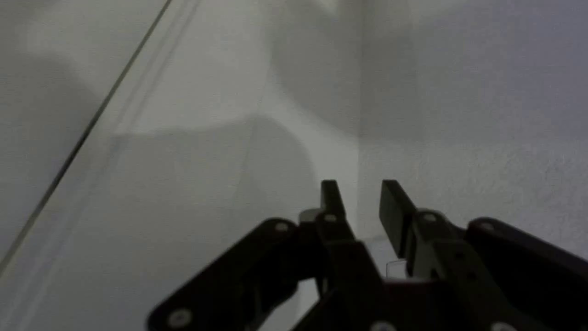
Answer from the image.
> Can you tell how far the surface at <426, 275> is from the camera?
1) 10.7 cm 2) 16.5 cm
1
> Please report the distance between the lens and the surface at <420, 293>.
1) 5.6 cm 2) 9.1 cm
2
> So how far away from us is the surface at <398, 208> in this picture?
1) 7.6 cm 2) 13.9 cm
2
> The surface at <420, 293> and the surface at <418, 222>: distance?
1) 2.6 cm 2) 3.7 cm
2
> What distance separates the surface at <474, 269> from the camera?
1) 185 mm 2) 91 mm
2
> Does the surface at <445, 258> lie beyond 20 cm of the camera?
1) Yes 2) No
2
